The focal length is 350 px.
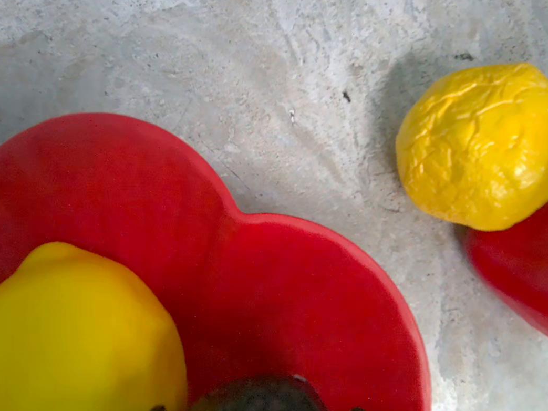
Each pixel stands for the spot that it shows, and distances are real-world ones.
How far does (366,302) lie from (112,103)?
139 millimetres

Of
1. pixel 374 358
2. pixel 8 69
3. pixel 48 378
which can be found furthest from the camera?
pixel 8 69

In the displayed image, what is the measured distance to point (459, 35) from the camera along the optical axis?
0.178 metres

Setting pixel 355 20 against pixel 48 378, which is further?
pixel 355 20

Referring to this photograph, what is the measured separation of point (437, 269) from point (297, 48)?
0.382 feet

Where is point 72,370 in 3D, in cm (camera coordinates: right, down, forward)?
(-5.7, 4.3, 9.5)

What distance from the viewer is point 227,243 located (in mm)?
119

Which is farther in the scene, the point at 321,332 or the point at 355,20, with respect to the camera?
the point at 355,20

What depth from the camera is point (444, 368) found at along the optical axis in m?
0.158

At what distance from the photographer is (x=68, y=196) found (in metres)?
0.121

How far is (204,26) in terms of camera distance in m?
0.172

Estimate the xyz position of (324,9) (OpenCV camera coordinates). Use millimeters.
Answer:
(24, -88, 176)

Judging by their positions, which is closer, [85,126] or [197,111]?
[85,126]

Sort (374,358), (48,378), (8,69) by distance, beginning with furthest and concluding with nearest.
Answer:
(8,69) → (374,358) → (48,378)

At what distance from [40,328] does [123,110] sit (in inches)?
3.98

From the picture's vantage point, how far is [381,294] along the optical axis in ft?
0.359

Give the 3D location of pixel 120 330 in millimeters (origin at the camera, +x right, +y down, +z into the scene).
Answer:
(-48, 36, 105)

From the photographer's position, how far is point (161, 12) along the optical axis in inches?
6.75

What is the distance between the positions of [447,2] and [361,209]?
0.104 meters

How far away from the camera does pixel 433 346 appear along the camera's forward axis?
0.159m

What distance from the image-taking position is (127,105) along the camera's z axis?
165mm

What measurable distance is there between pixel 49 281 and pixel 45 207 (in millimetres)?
30

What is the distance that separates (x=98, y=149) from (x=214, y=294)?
2.57 inches
